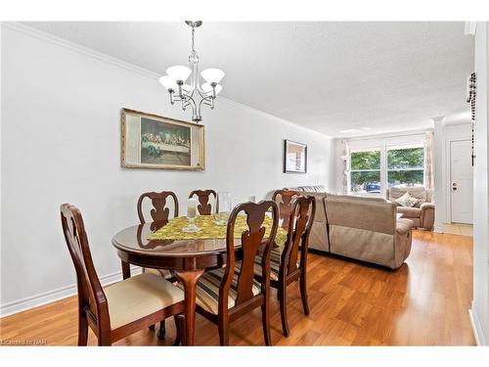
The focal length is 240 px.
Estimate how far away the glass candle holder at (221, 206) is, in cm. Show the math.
Edge pixels: (225, 192), (220, 225)
Actual size ≈ 31.1 cm
Size in pixels = √((225 − 220)² + (225 − 192)²) = 33 px
Depth = focal length × actual size / size in pixels = 240 × 31.1 / 33 = 226.2 cm
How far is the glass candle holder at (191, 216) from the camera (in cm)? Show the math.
Edge pixels: (191, 197), (191, 232)
Actual size ≈ 26.5 cm
Size in pixels = 232 − 197 = 35 px
Depth = focal length × actual size / size in pixels = 240 × 26.5 / 35 = 181.7 cm
